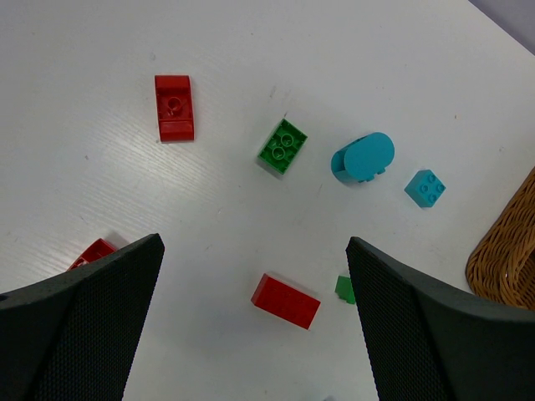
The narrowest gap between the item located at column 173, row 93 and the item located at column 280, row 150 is 6.5 centimetres.
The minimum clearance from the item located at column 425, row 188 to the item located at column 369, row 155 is 5.0 centimetres.
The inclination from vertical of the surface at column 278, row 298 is 89°.
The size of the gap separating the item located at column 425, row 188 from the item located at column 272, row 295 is 16.2 centimetres.
